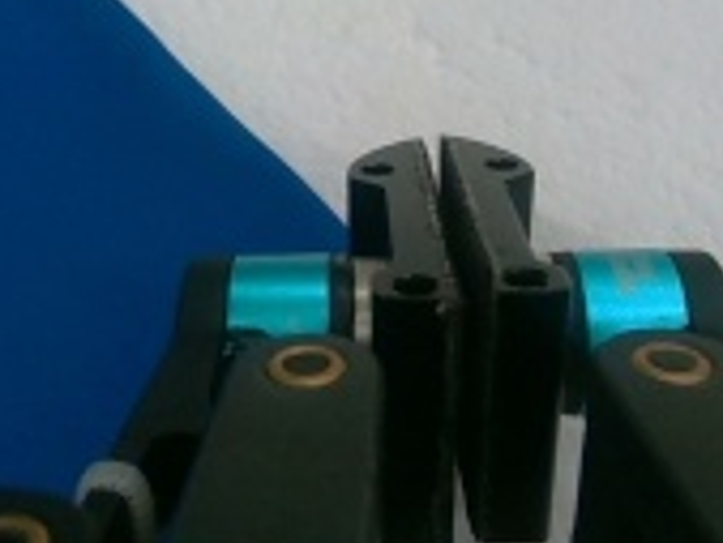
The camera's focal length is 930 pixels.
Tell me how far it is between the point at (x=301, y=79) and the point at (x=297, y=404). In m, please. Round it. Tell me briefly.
Somewhere around 0.08 m.
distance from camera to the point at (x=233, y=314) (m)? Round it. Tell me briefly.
0.09 m from the camera.
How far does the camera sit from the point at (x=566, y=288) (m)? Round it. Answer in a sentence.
It's 0.08 m away.
